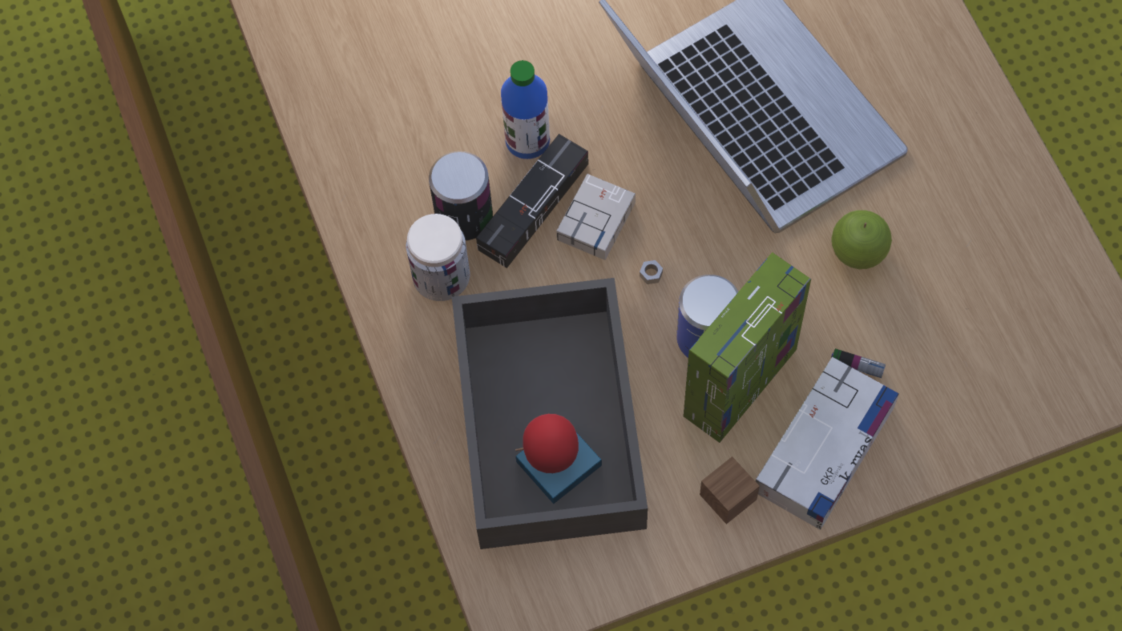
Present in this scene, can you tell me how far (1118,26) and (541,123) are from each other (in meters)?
1.392

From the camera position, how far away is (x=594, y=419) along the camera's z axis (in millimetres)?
2442

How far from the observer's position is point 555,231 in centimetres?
255.5

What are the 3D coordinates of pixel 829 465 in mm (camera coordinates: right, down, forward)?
(318, 178, 2365)

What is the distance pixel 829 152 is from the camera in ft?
8.459

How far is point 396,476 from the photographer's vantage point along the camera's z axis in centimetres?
315.7

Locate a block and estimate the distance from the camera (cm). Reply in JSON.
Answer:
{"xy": [729, 490], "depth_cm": 235.1}

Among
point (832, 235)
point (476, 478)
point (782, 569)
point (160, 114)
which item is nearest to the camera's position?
point (476, 478)

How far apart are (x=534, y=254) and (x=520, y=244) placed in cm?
2.5

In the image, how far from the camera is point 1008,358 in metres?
2.466

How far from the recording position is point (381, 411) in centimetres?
320.4

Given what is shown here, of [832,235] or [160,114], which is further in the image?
[160,114]

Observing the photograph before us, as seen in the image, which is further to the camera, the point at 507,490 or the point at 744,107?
the point at 744,107

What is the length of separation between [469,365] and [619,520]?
0.273 metres

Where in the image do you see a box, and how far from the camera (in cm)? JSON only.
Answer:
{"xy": [595, 216], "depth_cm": 253.1}

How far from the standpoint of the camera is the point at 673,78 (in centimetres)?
263.0

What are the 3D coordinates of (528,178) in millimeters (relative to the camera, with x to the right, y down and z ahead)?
(-41, -175, 2546)

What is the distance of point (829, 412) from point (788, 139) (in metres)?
0.397

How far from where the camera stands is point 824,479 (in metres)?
2.358
